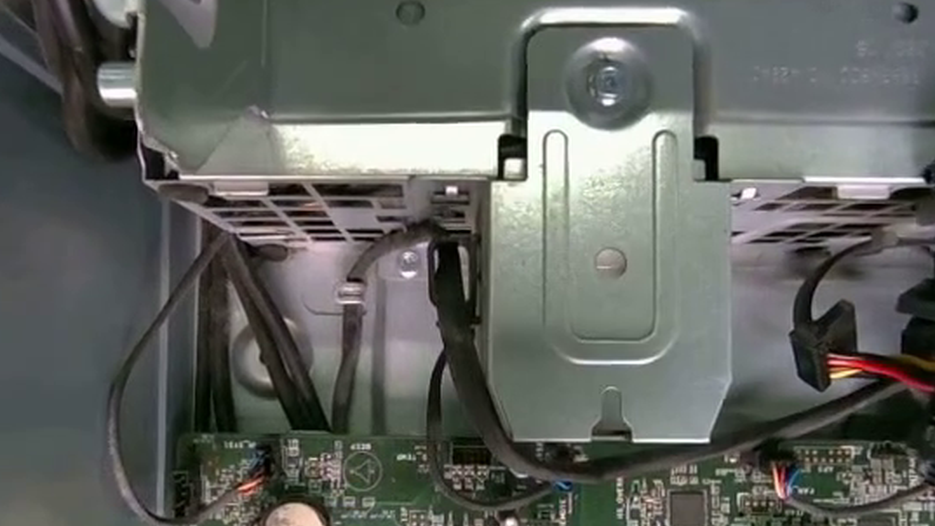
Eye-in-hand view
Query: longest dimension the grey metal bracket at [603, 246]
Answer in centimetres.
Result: around 8.2 cm
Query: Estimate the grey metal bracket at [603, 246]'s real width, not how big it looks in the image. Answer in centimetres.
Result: around 4.9 cm
